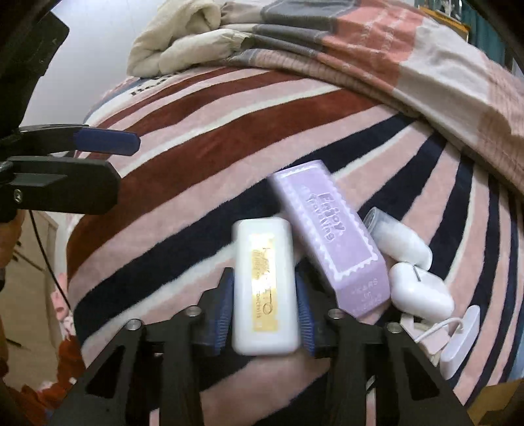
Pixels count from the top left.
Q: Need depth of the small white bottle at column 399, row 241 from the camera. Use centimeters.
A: about 11.4 cm
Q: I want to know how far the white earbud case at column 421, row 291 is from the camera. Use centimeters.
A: about 8.5 cm
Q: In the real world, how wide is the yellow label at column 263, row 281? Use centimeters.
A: about 1.3 cm
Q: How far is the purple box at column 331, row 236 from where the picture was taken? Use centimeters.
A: about 10.6 cm
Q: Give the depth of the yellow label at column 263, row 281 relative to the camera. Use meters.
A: about 0.105 m
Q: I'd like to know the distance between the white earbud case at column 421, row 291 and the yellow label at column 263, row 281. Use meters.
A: about 0.095 m
